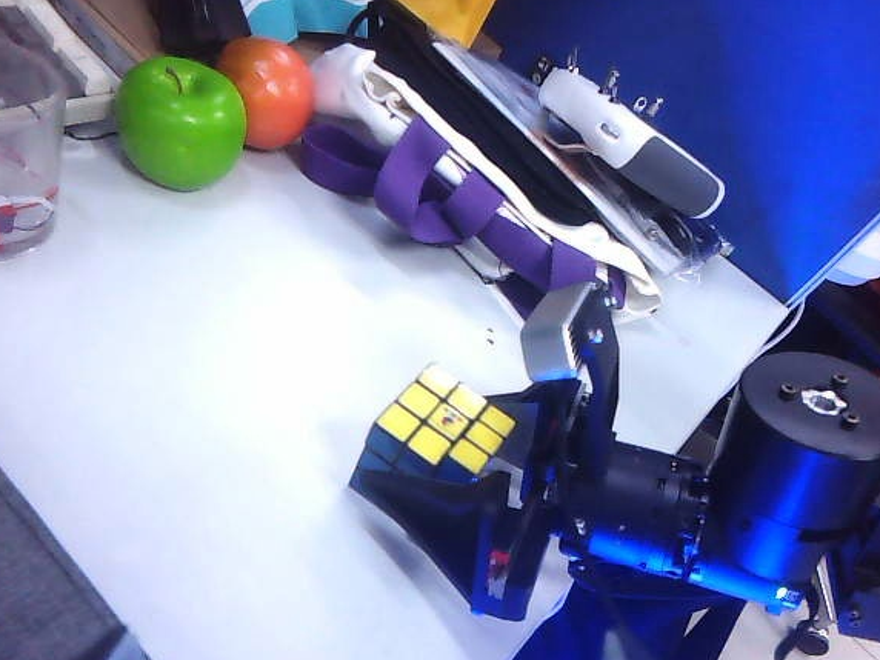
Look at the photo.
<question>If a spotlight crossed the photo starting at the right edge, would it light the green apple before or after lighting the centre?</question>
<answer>after</answer>
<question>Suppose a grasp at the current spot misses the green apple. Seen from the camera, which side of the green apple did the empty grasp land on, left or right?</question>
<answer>right</answer>
